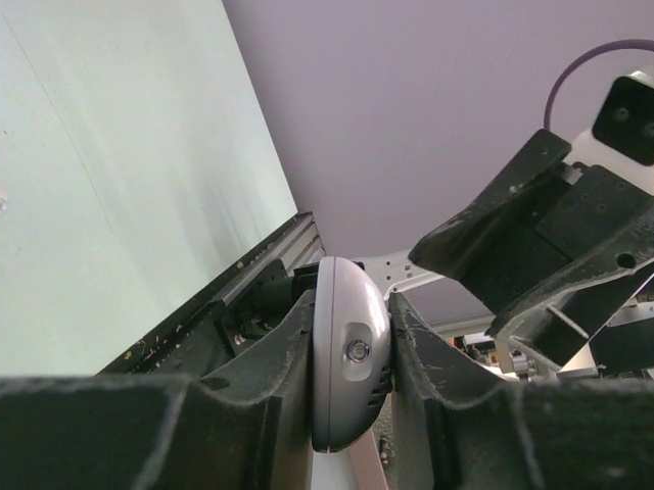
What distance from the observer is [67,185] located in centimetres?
37.8

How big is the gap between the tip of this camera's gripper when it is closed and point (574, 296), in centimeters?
13.5

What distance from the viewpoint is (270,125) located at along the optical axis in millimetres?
808

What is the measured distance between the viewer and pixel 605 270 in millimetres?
191

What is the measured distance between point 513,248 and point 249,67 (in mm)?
665

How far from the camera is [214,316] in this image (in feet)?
1.659

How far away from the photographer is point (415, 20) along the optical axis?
690mm

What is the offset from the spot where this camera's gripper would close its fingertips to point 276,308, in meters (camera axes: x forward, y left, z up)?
(0.415, 0.073, -0.062)

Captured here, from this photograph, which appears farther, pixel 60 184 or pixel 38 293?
pixel 60 184

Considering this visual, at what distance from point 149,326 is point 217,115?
328 millimetres

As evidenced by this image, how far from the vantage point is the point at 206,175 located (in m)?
0.571

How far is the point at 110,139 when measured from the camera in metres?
0.434

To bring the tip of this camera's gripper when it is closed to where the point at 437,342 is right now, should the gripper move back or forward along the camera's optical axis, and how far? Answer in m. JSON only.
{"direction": "back", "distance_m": 0.052}

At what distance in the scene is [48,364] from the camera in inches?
12.97

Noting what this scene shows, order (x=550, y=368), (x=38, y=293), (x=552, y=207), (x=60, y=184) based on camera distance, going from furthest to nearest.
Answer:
(x=60, y=184) → (x=38, y=293) → (x=552, y=207) → (x=550, y=368)

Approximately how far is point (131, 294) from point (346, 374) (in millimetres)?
364

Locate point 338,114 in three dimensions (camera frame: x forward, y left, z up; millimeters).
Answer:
(772, -22, 228)

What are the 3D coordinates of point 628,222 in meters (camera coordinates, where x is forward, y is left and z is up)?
(0.205, -0.149, 0.011)

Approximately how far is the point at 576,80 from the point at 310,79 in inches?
17.09

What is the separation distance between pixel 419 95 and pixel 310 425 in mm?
706

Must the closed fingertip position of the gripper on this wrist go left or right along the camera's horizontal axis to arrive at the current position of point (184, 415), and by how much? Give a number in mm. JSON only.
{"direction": "left", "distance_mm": 23}

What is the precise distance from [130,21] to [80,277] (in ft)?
0.992

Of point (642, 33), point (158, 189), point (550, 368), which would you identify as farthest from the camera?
point (642, 33)

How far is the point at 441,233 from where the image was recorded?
20.4 cm

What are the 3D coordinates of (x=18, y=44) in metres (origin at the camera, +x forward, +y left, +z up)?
(0.369, 0.245, 0.160)

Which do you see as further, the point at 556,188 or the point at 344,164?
the point at 344,164
